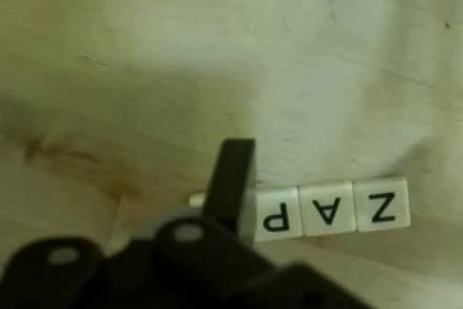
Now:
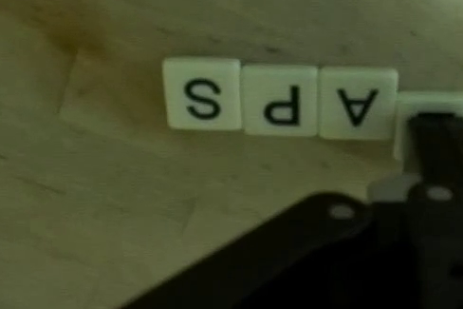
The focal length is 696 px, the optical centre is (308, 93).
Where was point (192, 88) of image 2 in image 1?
hidden
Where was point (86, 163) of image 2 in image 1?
hidden
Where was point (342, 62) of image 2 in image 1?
[307, 184]
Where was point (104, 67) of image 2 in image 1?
[141, 206]
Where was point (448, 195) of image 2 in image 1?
on the gripper
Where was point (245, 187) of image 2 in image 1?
hidden
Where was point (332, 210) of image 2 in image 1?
on the gripper
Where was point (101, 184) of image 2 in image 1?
hidden
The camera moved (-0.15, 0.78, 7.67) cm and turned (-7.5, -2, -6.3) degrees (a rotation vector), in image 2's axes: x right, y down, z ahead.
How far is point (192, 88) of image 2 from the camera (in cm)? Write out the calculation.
Match in image 1: hidden, so can't triangulate
Depth by eye ≈ 17.0 cm
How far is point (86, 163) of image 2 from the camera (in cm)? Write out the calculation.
Match in image 1: hidden, so can't triangulate
Depth by eye ≈ 18.6 cm
